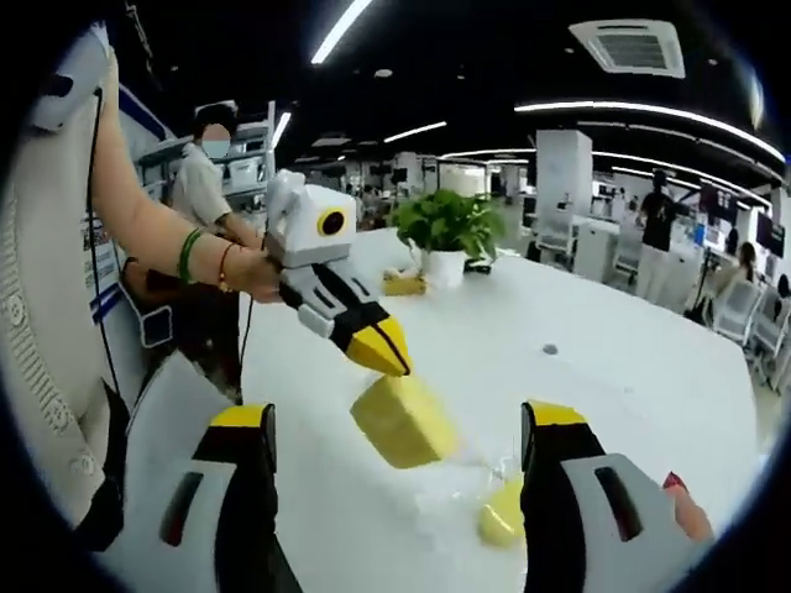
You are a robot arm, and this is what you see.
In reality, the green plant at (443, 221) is 7.2 in wide.
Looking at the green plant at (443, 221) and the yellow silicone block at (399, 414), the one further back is the green plant.
